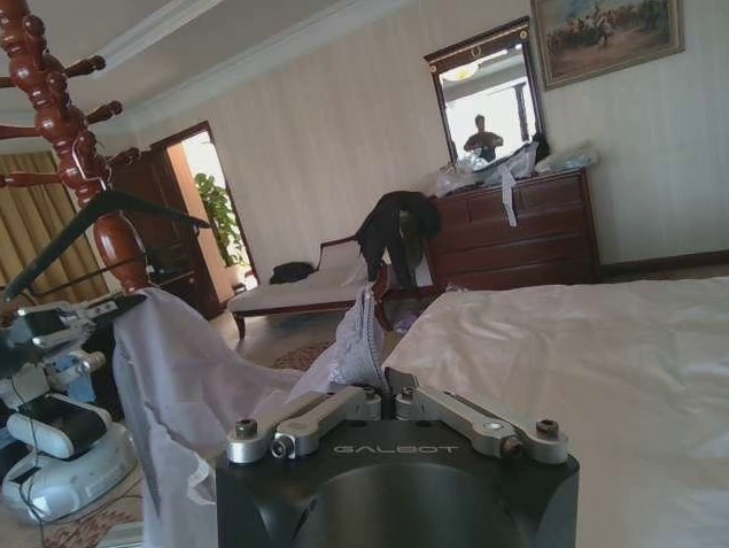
1. distance camera the point at (665, 483)
71 cm
2. What's the depth of the point at (454, 148) in this frame?
352 cm
3. Would you say the point at (280, 99) lies more than 200 cm from where the camera is?
yes
